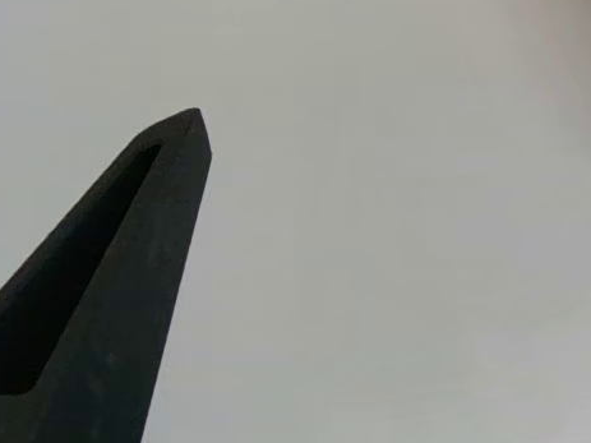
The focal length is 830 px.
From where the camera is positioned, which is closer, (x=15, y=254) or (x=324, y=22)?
(x=15, y=254)

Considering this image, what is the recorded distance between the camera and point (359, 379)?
1.058ft

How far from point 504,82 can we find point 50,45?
0.24 meters

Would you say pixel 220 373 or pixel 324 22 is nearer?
pixel 220 373

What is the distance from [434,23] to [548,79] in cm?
7.2

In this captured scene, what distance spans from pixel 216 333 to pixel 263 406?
0.04m

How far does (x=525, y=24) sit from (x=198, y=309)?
0.718ft

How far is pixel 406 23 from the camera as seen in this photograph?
430mm

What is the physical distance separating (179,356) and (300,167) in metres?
0.10

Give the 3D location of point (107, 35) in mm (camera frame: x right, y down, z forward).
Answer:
(-97, -100, 462)

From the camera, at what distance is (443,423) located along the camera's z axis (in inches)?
12.03

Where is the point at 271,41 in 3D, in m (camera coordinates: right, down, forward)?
(-0.011, -0.095, 0.439)

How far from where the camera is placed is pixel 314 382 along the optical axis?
326 millimetres

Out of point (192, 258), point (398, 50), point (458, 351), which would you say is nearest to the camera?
point (458, 351)

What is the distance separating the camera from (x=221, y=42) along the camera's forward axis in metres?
0.45

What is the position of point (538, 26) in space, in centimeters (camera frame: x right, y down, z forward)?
(12.7, -10.3, 41.3)

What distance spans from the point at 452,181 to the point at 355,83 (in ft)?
0.26

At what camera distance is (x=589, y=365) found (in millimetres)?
305

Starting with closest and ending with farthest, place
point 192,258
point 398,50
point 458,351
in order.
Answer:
point 458,351, point 192,258, point 398,50

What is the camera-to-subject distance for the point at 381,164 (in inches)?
14.94

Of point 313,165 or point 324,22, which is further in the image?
point 324,22

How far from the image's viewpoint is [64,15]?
1.567 ft

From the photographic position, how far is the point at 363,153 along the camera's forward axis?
38.4 centimetres
